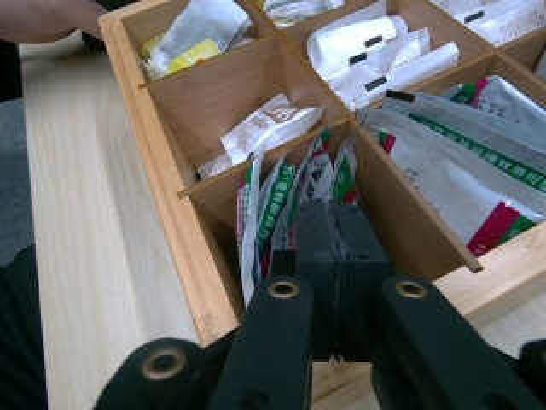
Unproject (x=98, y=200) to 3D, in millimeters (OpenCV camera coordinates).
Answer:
(-110, -3, 240)

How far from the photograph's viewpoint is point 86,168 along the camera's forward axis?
25.9cm

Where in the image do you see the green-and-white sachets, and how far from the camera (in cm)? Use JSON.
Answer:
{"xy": [294, 193], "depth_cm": 13.1}

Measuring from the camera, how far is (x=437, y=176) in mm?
135

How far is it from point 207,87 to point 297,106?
0.155 ft

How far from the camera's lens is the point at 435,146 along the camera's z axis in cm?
13.0

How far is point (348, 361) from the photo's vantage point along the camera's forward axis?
79mm

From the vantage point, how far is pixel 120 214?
232 millimetres

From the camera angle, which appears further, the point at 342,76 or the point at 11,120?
the point at 11,120

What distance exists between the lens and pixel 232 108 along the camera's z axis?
203mm

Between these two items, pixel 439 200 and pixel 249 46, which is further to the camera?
pixel 249 46

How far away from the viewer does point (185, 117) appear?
0.195 metres

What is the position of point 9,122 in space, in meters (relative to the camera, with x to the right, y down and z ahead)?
(-0.920, -0.289, 1.339)

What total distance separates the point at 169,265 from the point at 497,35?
0.686 feet

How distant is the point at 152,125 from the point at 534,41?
6.54 inches

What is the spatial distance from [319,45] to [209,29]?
6.2 centimetres

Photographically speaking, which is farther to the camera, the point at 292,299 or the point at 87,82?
the point at 87,82

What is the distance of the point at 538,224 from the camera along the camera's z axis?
0.106 meters
